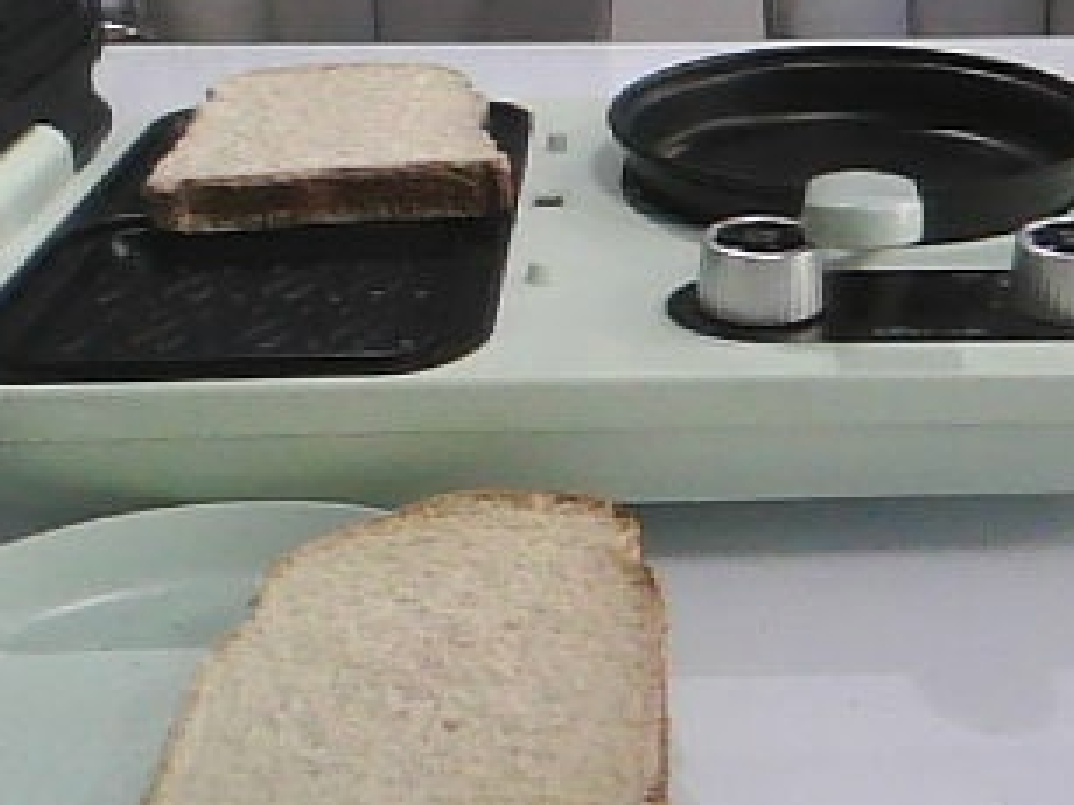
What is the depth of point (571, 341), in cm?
44.9
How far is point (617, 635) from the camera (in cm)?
35.9
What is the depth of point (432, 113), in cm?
59.0
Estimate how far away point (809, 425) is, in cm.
42.8
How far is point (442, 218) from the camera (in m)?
0.53
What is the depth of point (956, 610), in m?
0.44
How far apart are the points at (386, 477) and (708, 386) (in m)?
0.08
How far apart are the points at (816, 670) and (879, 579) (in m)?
0.05
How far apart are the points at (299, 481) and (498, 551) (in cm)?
6.4
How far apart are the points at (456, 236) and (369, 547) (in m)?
0.15
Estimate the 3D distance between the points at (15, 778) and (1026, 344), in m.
0.26
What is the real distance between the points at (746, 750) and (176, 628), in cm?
14.4
